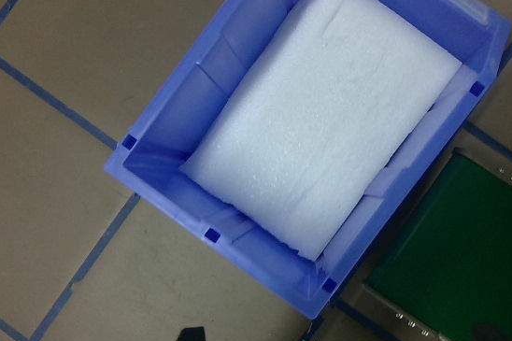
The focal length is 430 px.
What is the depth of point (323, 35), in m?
0.438
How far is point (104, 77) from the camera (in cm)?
47.1
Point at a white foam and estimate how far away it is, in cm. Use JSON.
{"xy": [347, 77], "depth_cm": 43.7}
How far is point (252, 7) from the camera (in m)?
0.358
